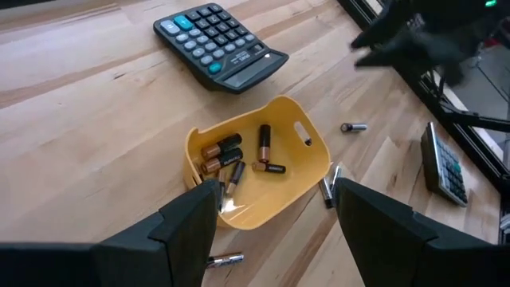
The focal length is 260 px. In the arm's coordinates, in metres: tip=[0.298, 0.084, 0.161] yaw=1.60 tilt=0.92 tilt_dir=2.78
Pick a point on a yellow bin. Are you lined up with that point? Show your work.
Yellow bin: pixel (266, 192)
Going straight down, the gripper lands at: (186, 241)
Error right in the image: about 0.087 m
Error up in the image: about 0.059 m
Image right, in the arm's axes = (cos(yaw), sin(yaw)) = (cos(1.60), sin(1.60)) = (-0.029, 1.000)
Image up, in the arm's axes = (-sin(yaw), cos(yaw)) = (-1.000, -0.029)
Move = error right * image right + error up * image up = 0.087 * (-0.029, 1.000) + 0.059 * (-1.000, -0.029) = (-0.062, 0.085) m
Target = tip + move = (0.298, 0.084) + (-0.062, 0.085) = (0.236, 0.169) m
Distance to move = sqrt((-0.062)^2 + 0.085^2) = 0.105 m
Lined up (within 0.02 m)? 0.105 >= 0.02, so no
